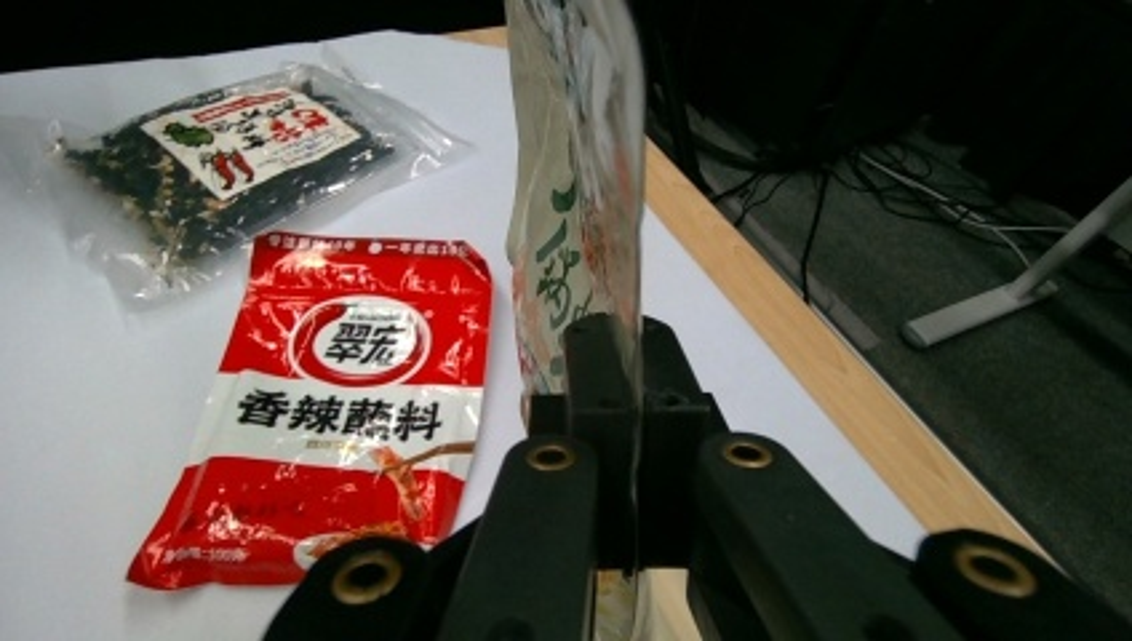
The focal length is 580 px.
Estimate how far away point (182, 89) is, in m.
0.501
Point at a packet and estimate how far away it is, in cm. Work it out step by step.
Position in the image: (340, 423)
Edges: (276, 583), (409, 242)
Size in pixels = √((409 − 276)² + (583 − 242)²) = 366 px
True size ≈ 21.1 cm
Depth = focal length × true size ÷ size in pixels = 580 × 21.1 ÷ 366 = 33.4 cm
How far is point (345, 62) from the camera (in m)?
0.558
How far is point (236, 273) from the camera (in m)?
0.388
